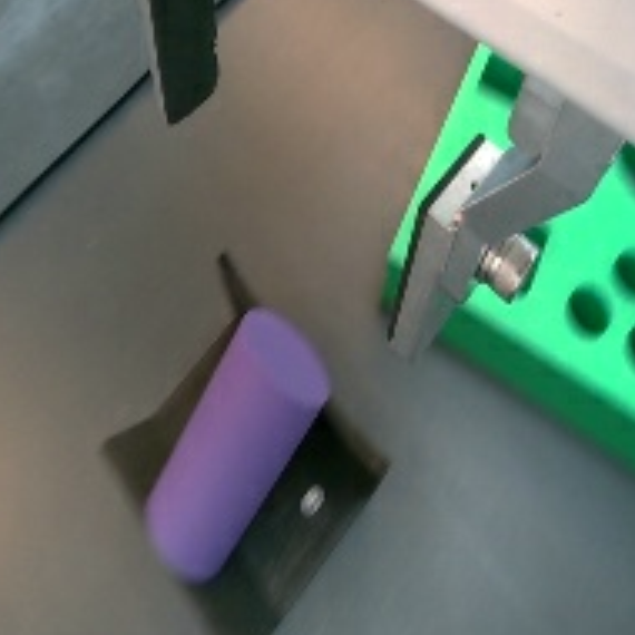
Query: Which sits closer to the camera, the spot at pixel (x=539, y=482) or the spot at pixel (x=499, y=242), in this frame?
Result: the spot at pixel (x=499, y=242)
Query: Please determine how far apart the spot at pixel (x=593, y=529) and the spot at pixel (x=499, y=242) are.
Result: 0.258 m
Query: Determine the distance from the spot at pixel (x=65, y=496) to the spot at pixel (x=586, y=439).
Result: 0.319 m
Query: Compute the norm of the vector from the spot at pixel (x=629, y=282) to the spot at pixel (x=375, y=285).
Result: 0.146 m
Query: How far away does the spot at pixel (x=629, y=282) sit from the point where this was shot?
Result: 0.321 m
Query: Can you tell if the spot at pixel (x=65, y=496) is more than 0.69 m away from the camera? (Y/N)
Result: N
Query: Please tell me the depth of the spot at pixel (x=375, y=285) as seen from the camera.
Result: 0.353 m
